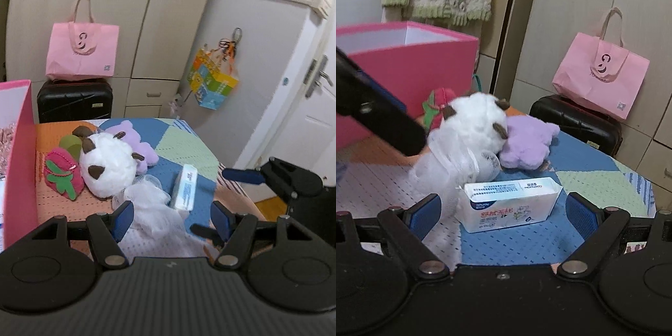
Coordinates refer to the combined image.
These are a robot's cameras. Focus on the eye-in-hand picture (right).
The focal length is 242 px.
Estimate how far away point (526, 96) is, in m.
1.163
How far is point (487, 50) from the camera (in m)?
1.314
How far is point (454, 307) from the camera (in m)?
0.043
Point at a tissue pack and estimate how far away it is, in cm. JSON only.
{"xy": [507, 204], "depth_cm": 18.7}
